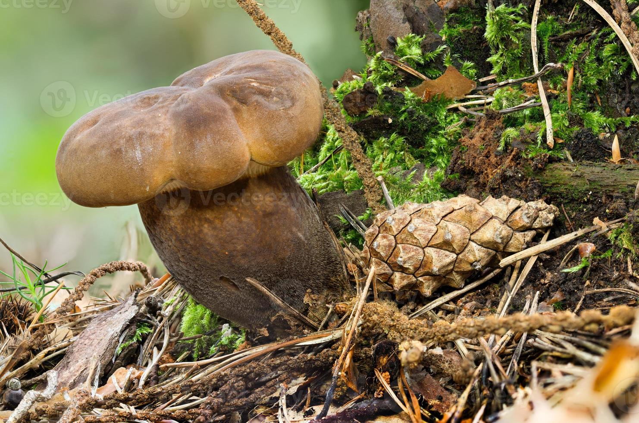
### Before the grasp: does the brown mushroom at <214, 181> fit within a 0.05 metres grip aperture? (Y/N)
N

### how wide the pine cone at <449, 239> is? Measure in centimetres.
2.2

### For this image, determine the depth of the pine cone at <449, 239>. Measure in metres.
0.138

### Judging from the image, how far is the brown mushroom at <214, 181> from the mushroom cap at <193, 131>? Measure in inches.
0.5

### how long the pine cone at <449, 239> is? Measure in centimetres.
5.0

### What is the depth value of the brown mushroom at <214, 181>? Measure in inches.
5.1

